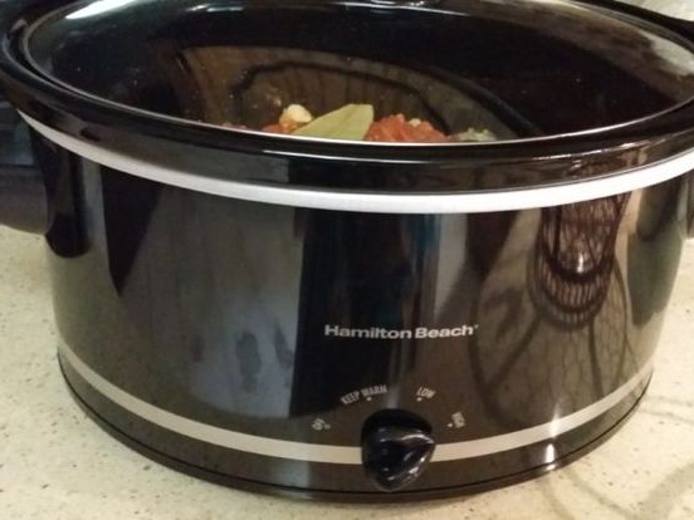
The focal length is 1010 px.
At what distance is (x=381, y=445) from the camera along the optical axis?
1.77 feet

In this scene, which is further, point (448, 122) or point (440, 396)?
point (448, 122)

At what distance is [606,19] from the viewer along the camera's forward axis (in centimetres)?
75

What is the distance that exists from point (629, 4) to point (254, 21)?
0.94 ft

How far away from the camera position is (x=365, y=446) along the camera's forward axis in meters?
0.55

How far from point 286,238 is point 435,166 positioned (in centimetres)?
9

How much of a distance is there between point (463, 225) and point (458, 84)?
0.26 m

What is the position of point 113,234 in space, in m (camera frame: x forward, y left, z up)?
(0.56, 0.13, 0.01)

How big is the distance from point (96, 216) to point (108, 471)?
0.53 feet

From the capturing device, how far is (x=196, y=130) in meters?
0.48

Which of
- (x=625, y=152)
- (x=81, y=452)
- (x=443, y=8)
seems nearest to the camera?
(x=625, y=152)

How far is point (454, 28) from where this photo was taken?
772 mm

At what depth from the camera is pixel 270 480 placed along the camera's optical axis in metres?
0.59

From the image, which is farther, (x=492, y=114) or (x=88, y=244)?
(x=492, y=114)

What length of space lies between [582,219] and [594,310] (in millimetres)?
70

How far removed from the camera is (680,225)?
2.00ft

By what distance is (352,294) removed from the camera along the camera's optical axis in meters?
0.52

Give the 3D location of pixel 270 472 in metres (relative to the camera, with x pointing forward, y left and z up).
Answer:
(0.59, 0.04, -0.12)

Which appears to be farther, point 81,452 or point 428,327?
point 81,452

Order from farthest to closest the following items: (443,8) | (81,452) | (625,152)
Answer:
(443,8) > (81,452) > (625,152)

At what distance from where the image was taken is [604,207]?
53 centimetres

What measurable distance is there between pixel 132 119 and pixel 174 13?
0.91 feet

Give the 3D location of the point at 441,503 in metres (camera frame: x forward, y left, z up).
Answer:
(0.61, -0.06, -0.15)
